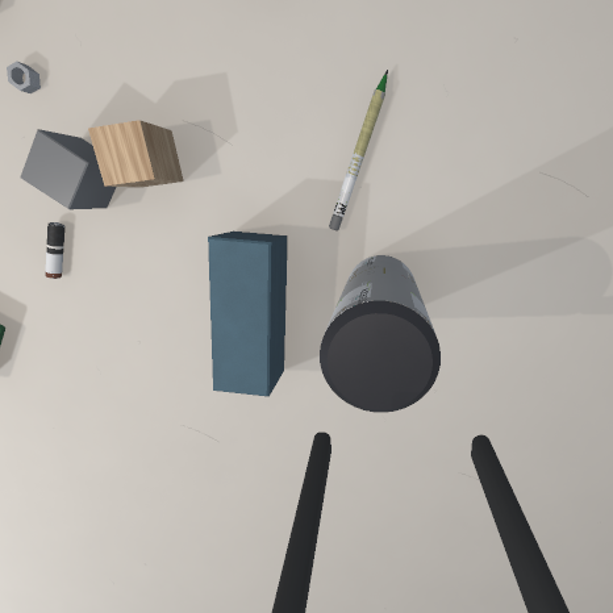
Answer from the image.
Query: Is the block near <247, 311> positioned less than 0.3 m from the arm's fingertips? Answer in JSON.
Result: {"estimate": true}
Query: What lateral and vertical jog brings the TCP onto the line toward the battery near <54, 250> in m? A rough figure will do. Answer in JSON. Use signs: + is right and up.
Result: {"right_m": -0.26, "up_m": 0.05}
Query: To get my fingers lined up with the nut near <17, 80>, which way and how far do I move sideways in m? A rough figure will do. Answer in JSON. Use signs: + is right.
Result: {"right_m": -0.27}
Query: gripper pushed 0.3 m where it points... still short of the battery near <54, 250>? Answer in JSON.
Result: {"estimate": false}
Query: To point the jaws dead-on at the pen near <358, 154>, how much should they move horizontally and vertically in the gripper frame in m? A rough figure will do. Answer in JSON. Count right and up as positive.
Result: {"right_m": -0.02, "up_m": 0.11}
